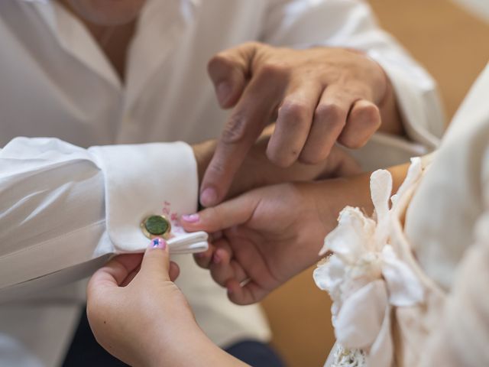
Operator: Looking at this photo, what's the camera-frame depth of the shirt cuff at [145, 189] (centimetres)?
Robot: Estimated at 58.1 cm.
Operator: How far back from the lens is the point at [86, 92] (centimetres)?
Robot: It's 72.8 cm away.
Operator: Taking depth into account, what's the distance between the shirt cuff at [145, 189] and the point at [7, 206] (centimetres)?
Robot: That's roughly 9.1 cm.
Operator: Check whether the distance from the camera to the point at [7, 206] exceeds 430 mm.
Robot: yes
